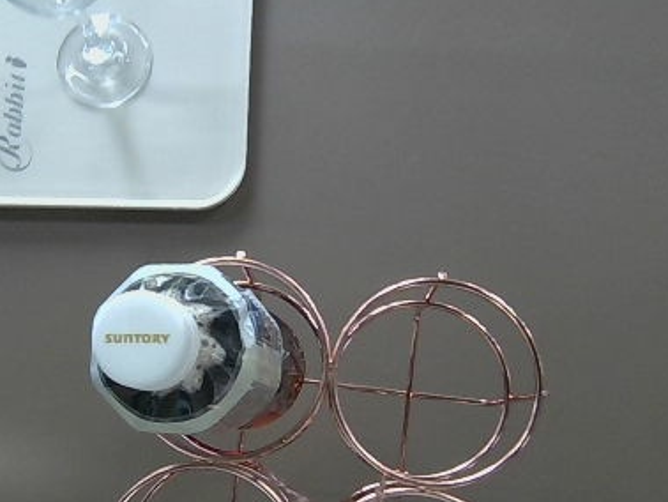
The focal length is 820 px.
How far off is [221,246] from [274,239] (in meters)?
0.038

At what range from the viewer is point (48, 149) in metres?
0.589

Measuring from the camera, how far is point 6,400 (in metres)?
0.546

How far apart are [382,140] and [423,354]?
0.155 metres

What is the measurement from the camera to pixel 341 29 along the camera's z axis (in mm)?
619

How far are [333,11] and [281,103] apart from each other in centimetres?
7.9

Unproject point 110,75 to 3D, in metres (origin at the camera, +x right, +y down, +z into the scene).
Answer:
(-0.163, -0.128, 0.599)

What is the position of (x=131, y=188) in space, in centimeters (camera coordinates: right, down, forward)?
(-14.5, -4.5, 58.4)

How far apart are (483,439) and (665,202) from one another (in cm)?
20.6

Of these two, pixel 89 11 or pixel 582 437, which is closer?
pixel 582 437

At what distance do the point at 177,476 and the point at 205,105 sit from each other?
26.5 cm

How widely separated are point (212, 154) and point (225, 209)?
41 mm

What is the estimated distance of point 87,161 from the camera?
58.7cm

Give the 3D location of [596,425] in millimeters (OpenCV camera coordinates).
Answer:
(173, 116, 555)

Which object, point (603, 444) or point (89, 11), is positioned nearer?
point (603, 444)

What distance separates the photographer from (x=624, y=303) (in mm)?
575

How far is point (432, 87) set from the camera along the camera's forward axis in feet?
2.000

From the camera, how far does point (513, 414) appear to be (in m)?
0.555

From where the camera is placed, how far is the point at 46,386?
1.804ft

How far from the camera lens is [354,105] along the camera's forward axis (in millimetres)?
605

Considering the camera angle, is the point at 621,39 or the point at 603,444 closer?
the point at 603,444
